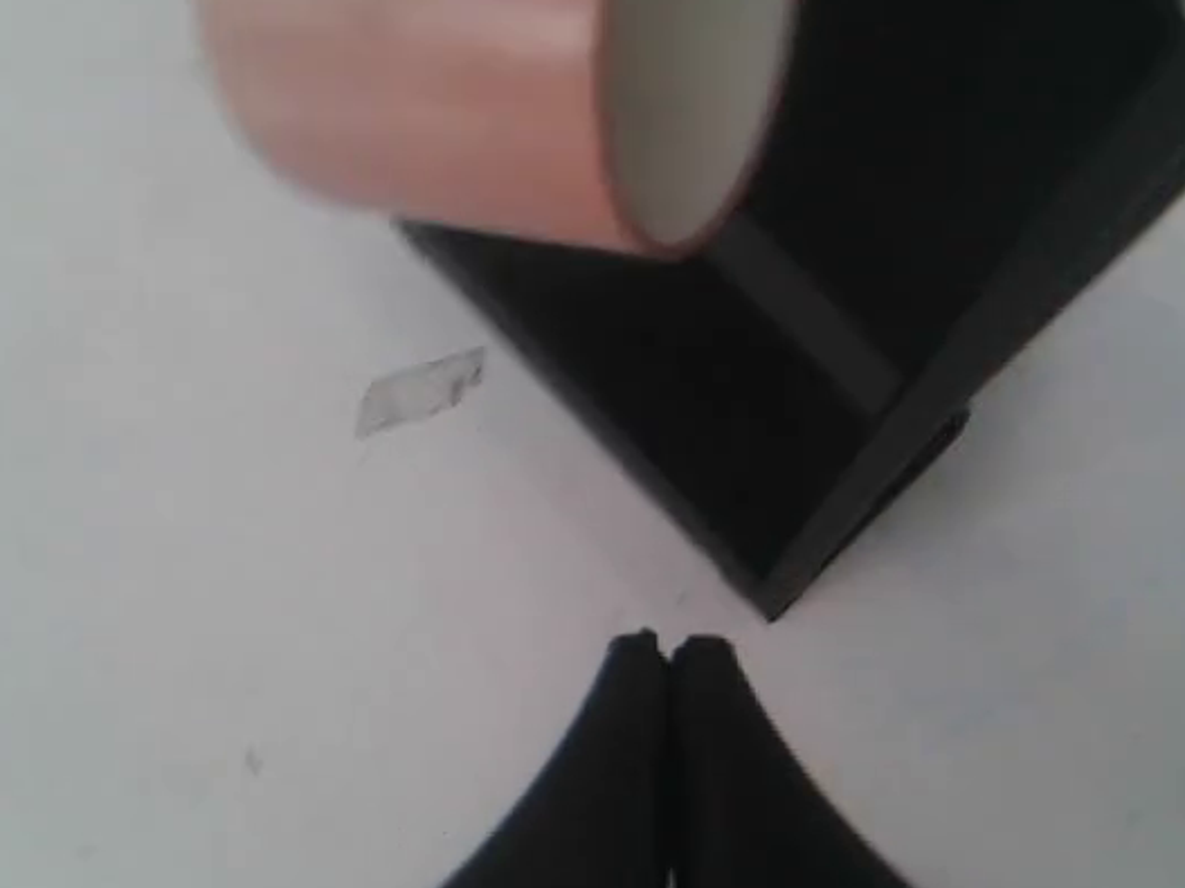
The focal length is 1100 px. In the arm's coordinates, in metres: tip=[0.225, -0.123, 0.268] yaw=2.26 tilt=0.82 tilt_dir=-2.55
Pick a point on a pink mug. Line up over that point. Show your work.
Pink mug: at (459, 79)
Spot straight below the gripper: (575, 883)
Error right in the picture ≈ -0.032 m
Error up in the picture ≈ 0.108 m
Picture right, in the arm's axes = (cos(yaw), sin(yaw)) = (cos(2.26), sin(2.26)) = (-0.636, 0.772)
Picture up, in the arm's axes = (-sin(yaw), cos(yaw)) = (-0.772, -0.636)
Move = error right · picture right + error up · picture up = -0.032 · (-0.636, 0.772) + 0.108 · (-0.772, -0.636) = (-0.063, -0.093) m
Target = tip + move = (0.225, -0.123) + (-0.063, -0.093) = (0.162, -0.216) m
Length of the move = √((-0.063)² + (-0.093)²) = 0.112 m
Lined up before moving (within 0.02 m)? 0.112 ≥ 0.02, so no
